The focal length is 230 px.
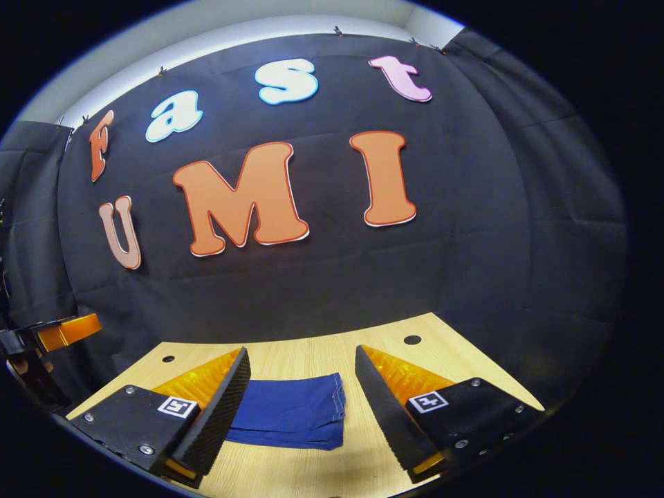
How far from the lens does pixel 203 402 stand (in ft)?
0.216

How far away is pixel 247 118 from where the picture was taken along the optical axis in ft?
1.380

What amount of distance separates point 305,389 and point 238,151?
2.132ft

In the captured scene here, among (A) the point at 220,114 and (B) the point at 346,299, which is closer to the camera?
(A) the point at 220,114

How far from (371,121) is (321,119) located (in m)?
0.125

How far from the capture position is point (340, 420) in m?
0.299

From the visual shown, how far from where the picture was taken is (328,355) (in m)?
0.563

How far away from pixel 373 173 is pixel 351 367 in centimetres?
55.1

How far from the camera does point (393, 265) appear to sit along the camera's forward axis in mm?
616

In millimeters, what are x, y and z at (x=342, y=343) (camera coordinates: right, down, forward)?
(40, 322, 619)

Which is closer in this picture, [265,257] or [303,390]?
[303,390]

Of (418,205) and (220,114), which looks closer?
(220,114)

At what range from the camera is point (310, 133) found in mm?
465

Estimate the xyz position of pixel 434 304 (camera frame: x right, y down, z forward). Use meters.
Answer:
(0.368, 0.214, 0.701)

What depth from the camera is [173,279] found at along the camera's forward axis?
20.24 inches

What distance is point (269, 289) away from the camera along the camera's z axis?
22.71 inches

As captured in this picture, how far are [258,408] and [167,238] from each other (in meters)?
0.533
